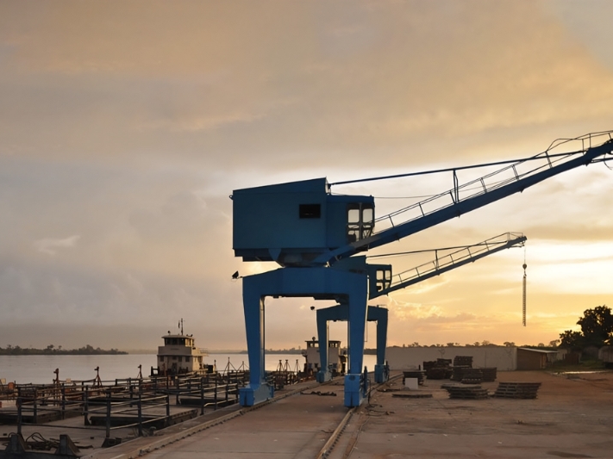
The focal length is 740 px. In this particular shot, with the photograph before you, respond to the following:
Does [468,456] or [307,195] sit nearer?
[468,456]

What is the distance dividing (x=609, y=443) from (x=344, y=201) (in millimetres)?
16767

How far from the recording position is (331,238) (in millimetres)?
33163

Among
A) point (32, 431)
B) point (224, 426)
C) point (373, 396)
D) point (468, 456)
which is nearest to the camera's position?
point (468, 456)

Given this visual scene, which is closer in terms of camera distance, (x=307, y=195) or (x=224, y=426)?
(x=224, y=426)

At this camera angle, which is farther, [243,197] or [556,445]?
[243,197]

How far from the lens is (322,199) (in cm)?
3266

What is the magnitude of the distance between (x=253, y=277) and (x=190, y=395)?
401 inches

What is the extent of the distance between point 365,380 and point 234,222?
9.11 m

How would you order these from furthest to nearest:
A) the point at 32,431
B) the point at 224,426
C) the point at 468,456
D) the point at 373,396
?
the point at 373,396, the point at 32,431, the point at 224,426, the point at 468,456

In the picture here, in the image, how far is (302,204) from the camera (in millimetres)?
32718

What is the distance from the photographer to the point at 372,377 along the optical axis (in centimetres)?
6497

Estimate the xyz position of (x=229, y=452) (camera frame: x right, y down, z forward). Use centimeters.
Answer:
(-182, 530, 1766)

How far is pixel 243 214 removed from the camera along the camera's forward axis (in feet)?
108

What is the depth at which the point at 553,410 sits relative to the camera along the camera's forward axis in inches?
1178

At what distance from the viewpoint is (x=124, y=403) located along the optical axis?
2570cm

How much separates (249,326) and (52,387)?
12.3 m

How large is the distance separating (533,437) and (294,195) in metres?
15.6

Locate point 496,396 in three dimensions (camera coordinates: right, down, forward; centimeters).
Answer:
(959, 845, 3768)

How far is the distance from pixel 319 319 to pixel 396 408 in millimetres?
29341

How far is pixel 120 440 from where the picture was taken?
23875mm

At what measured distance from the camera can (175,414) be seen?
2893 centimetres

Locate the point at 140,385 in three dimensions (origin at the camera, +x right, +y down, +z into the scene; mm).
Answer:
(-6127, 5745, 27375)
